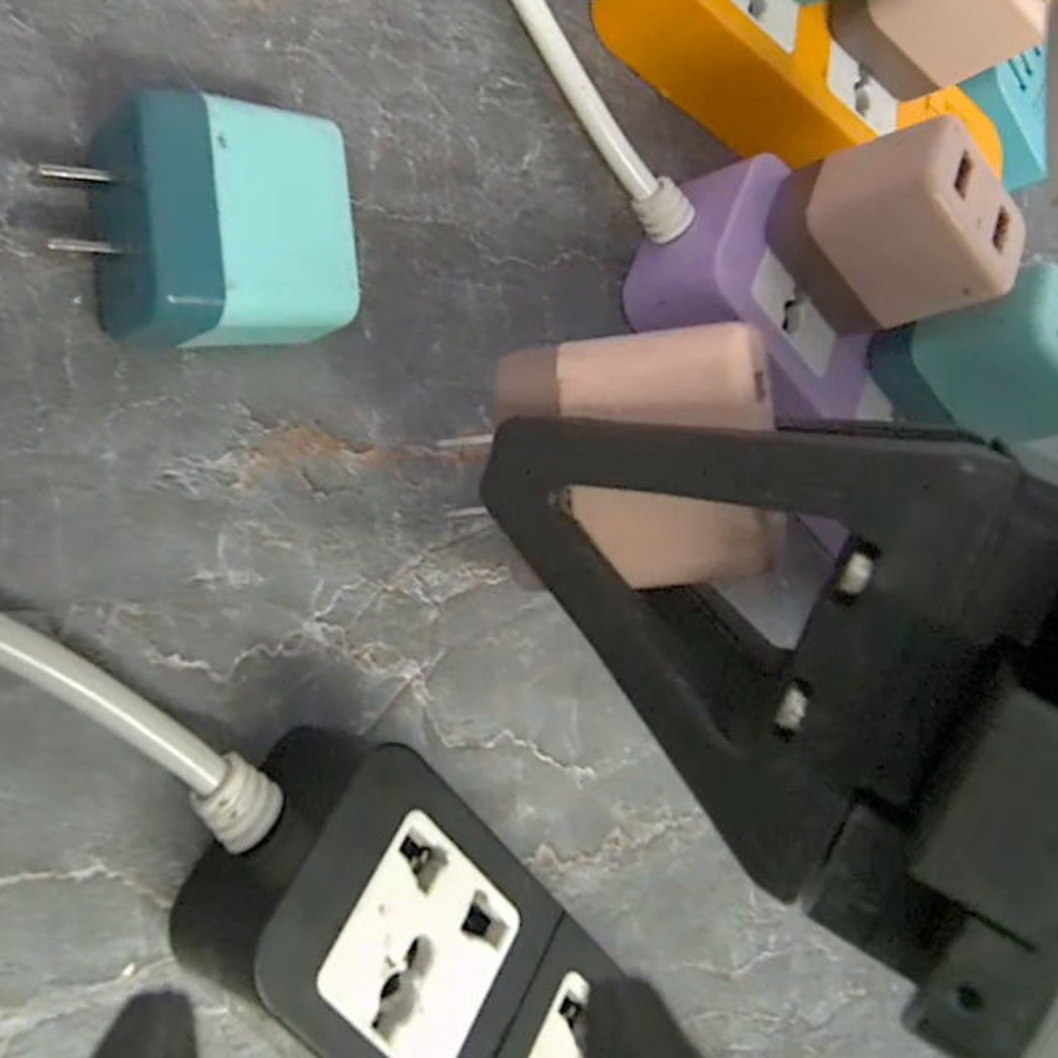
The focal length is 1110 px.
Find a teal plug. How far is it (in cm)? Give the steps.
Pixel: (213, 181)
Endpoints: (92, 221), (349, 212)
Size in pixels = sqrt((349 - 92)**2 + (221 - 212)**2) = 257 px
Real size ~ 4.9 cm
Depth = focal length * real size / size in pixels = 1110 * 4.9 / 257 = 21.2 cm
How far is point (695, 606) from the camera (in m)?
0.205
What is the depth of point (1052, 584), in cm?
14.6
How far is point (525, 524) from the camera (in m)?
0.200
